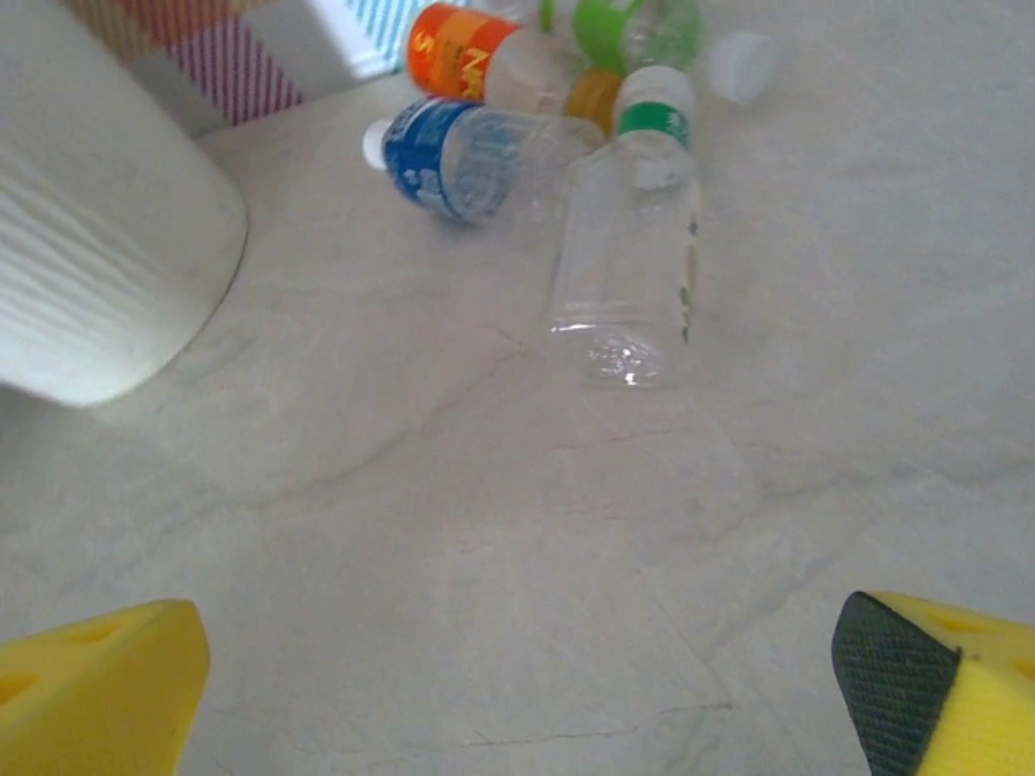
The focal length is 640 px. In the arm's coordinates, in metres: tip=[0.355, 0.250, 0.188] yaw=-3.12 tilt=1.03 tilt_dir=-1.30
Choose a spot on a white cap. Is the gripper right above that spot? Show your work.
White cap: at (741, 60)
Spot straight below the gripper: (698, 702)
Gap right in the image ≈ 0.068 m
Gap up in the image ≈ 0.279 m
Image right, in the arm's axes = (cos(yaw), sin(yaw)) = (cos(-3.12), sin(-3.12)) = (-1.000, -0.022)
Image up, in the arm's axes = (-sin(yaw), cos(yaw)) = (0.022, -1.000)
Move = gap right * image right + gap up * image up = 0.068 * (-1.000, -0.022) + 0.279 * (0.022, -1.000) = (-0.062, -0.280) m
New position = tip + move = (0.355, 0.250) + (-0.062, -0.280) = (0.293, -0.030) m
Length of the move = sqrt((-0.062)^2 + (-0.280)^2) = 0.287 m
Lined up (within 0.02 m)? 0.287 >= 0.02, so no
